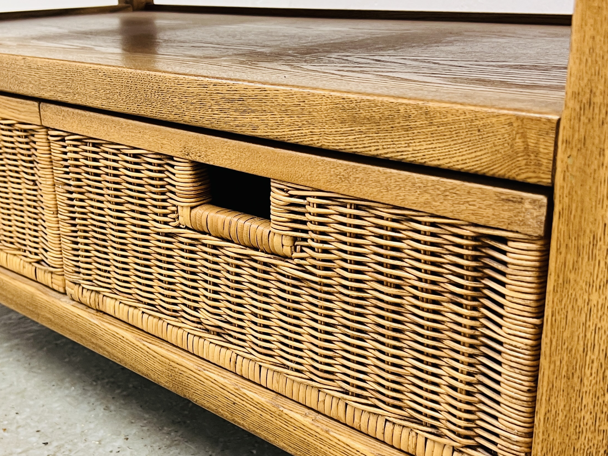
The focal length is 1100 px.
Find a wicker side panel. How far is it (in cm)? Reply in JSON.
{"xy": [325, 306], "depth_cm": 84.3}
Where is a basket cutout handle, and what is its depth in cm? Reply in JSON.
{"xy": [231, 208], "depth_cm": 98.3}
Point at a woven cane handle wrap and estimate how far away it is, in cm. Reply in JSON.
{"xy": [237, 229], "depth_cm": 87.7}
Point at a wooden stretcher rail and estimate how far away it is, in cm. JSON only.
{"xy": [240, 400], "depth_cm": 92.8}
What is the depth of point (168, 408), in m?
1.16
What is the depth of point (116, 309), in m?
1.05
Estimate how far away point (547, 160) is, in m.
0.68
